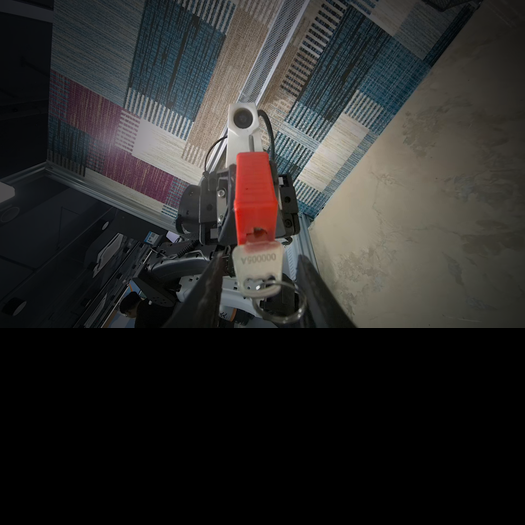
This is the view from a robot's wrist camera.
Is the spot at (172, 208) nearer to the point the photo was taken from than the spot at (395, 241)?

No.

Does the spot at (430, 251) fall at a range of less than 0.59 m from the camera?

Yes.

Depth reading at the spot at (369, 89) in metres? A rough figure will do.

0.54 m.

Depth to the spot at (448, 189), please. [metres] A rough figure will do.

0.31 m.

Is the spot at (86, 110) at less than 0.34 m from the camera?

No.

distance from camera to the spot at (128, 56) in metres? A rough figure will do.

0.53 m.

